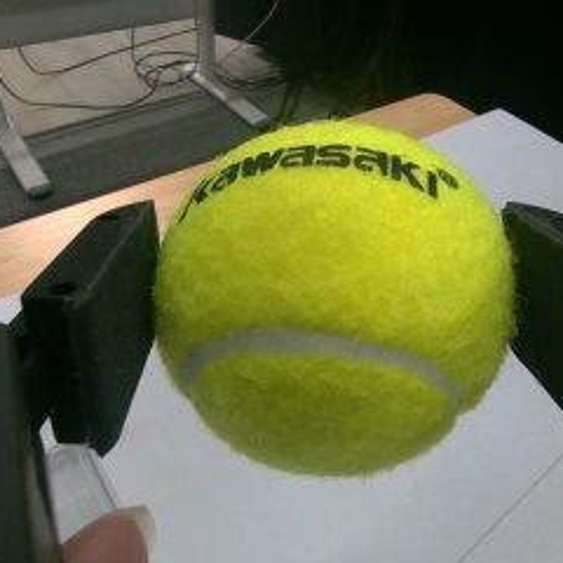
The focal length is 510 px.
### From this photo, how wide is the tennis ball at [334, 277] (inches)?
Roughly 2.6 in.

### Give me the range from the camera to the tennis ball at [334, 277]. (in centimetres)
Roughly 8.0 cm.

